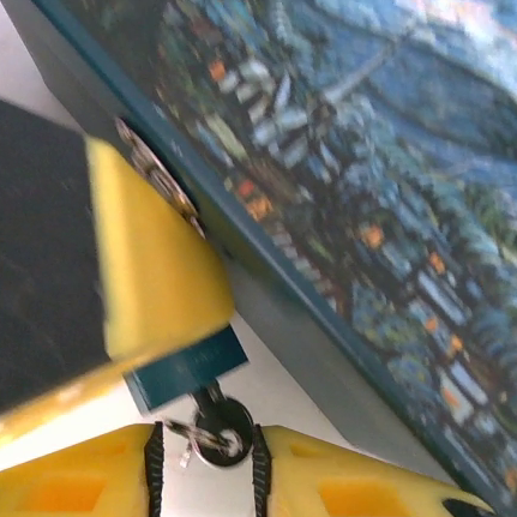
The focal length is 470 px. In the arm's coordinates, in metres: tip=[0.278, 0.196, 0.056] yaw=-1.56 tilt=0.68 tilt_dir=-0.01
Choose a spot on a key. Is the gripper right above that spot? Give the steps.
Key: at (226, 428)
Going straight down, the gripper lands at: (209, 449)
Gap right in the picture ≈ 0.003 m
Gap up in the picture ≈ 0.004 m
Picture right, in the arm's axes = (cos(yaw), sin(yaw)) = (cos(-1.56), sin(-1.56)) = (0.011, -1.000)
Picture up, in the arm's axes = (-sin(yaw), cos(yaw)) = (1.000, 0.011)
Move = gap right · picture right + gap up · picture up = 0.003 · (0.011, -1.000) + 0.004 · (1.000, 0.011) = (0.004, -0.003) m
Goal = tip + move = (0.278, 0.196) + (0.004, -0.003) = (0.282, 0.193) m
Distance to move = √(0.004² + (-0.003)²) = 0.005 m
Lined up (within 0.02 m)? 0.005 < 0.02, so yes
